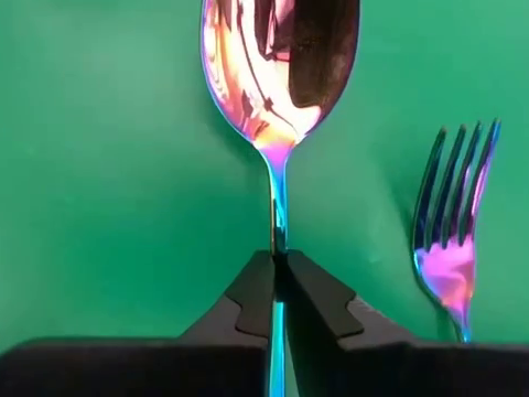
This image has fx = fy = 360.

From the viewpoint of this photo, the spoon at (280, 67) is 10 cm away.
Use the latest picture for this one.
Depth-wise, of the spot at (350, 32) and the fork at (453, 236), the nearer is the spot at (350, 32).
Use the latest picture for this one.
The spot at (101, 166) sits 11 cm from the camera.
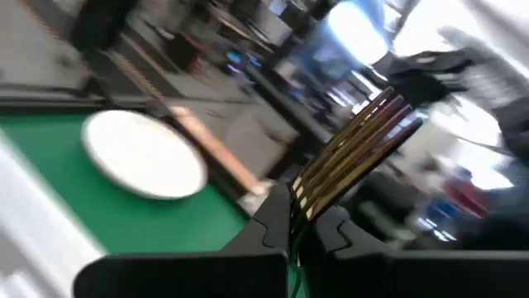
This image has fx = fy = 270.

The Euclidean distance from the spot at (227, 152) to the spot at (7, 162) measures 44 cm.
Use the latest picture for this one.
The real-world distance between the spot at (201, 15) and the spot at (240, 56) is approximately 84 cm.
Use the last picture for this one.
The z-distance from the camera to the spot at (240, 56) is 423 cm.
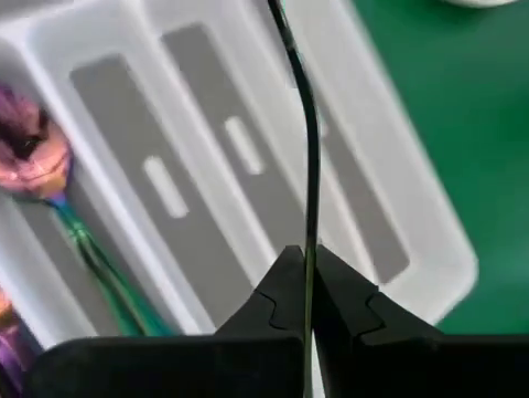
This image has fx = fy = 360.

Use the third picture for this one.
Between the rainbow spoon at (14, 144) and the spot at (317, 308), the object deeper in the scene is the rainbow spoon at (14, 144).
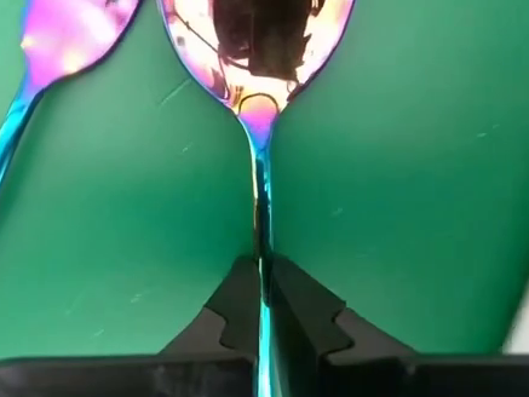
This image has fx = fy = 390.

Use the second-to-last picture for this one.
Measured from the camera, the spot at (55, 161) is 19 cm away.
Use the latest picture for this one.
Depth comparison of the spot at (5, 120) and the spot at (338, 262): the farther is the spot at (338, 262).
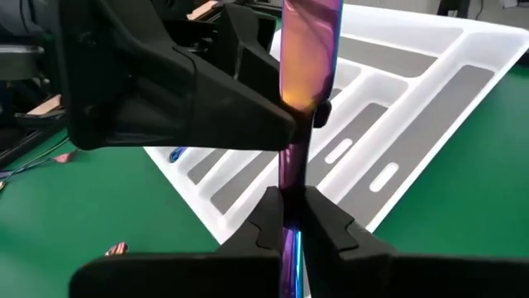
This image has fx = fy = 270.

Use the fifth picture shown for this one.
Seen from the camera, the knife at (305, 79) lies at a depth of 9 cm.
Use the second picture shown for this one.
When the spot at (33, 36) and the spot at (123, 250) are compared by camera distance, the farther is the spot at (33, 36).
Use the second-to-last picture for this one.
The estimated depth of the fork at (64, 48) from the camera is 10 cm.
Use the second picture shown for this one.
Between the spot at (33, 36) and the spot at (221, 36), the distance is 258 cm.
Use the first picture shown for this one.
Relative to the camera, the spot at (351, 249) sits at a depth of 13 cm.
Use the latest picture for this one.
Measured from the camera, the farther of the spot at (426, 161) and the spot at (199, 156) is the spot at (199, 156).
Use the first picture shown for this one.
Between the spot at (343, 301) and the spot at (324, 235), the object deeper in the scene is the spot at (324, 235).
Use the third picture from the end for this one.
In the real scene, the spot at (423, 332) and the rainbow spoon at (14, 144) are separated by 21 cm, point to point.
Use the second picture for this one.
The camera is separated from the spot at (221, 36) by 416 cm.
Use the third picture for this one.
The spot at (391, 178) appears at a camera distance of 27 cm.
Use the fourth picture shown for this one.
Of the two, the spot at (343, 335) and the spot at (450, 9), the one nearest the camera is the spot at (343, 335).
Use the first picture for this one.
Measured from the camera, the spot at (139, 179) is 12 cm away.
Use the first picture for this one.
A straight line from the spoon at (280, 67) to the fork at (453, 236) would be 8 cm long.
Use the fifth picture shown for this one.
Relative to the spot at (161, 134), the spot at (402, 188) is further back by 16 cm.
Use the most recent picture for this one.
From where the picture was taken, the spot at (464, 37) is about 33 cm away.
